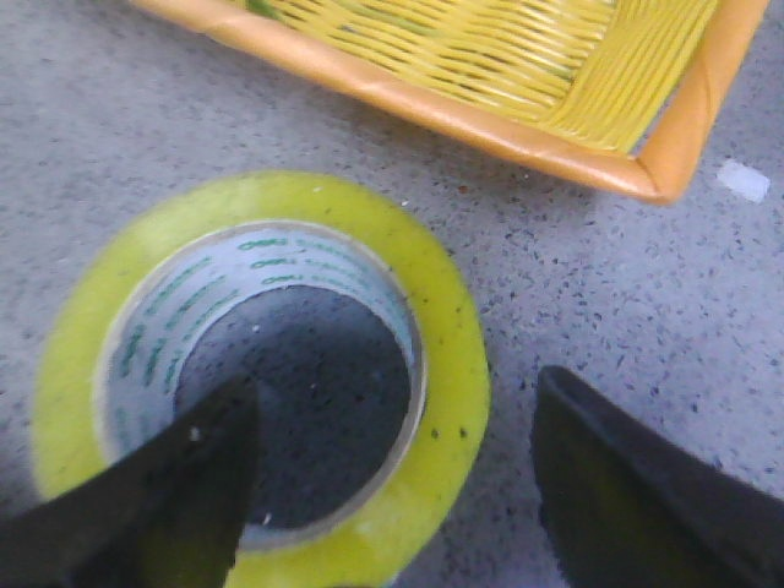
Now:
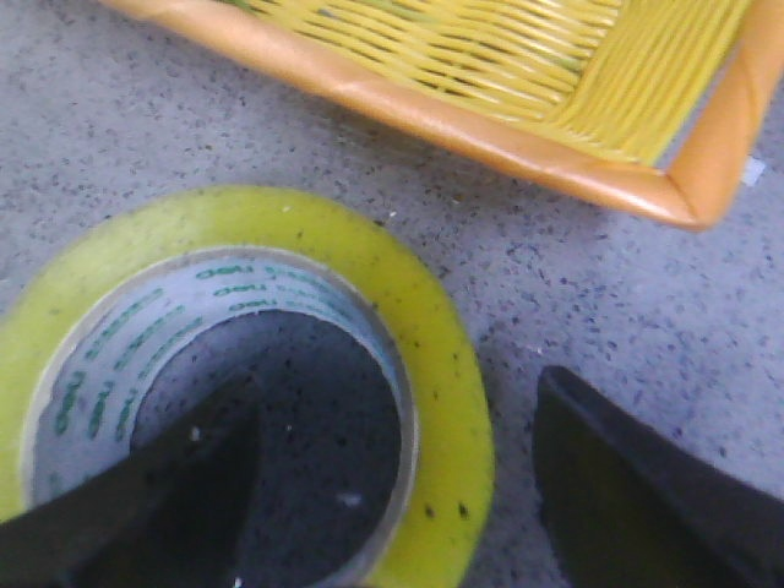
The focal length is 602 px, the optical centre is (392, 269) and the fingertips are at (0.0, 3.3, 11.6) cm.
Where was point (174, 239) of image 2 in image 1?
[223, 213]
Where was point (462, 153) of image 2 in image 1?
[465, 142]
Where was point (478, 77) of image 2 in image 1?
[481, 84]
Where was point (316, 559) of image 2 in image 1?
[334, 496]
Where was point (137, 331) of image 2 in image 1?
[186, 296]
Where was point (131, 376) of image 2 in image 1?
[178, 337]
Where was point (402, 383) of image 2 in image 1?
[412, 332]
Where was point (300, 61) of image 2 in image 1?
[327, 65]
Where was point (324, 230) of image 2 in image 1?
[348, 208]
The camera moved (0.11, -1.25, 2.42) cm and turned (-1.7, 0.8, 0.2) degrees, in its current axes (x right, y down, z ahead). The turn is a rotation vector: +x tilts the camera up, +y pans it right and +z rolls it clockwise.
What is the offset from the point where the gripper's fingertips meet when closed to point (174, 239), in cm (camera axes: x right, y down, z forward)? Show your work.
Same point in image 1: (223, 213)
Lens distortion: small
Without the rotation = (223, 213) rotated by (1.7, -0.8, -0.2) degrees = (213, 195)
Parallax in y = 195 − 239 = -44 px
Pixels from centre = 195 − 269 = -74 px
Depth = (focal length × move down − pixels from centre × move ahead) / parallax = (602 × (-1.25) − (-74) × 2.42) / (-44) = (-752.5 − (-179.08)) / (-44) = -573.42 / (-44) = 13.0 cm
Right of the camera = (x − centre x) × depth / focal length = (174 − 392) × 13.0 / 602 = -4.7 cm
Down from the camera = (y − centre y) × depth / focal length = (239 − 269) × 13.0 / 602 = -0.6 cm
Offset = (right, down, depth) − fingertips = (-4.7, -0.6, 13.0) − (0.0, 3.3, 11.6) = (-4.7, -3.9, 1.4) cm
Between the fingers? no
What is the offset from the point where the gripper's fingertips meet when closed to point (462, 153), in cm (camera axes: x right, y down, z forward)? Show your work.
Same point in image 1: (465, 142)
Lens distortion: small
Without the rotation = (465, 142) rotated by (1.7, -0.8, -0.2) degrees = (456, 123)
Parallax in y = 123 − 153 = -30 px
Pixels from centre = 123 − 269 = -146 px
Depth = (focal length × move down − pixels from centre × move ahead) / parallax = (602 × (-1.25) − (-146) × 2.42) / (-30) = (-752.5 − (-353.32)) / (-30) = -399.18 / (-30) = 13.3 cm
Right of the camera = (x − centre x) × depth / focal length = (462 − 392) × 13.3 / 602 = 1.5 cm
Down from the camera = (y − centre y) × depth / focal length = (153 − 269) × 13.3 / 602 = -2.6 cm
Offset = (right, down, depth) − fingertips = (1.5, -2.6, 13.3) − (0.0, 3.3, 11.6) = (1.5, -5.9, 1.7) cm
Between the fingers? no
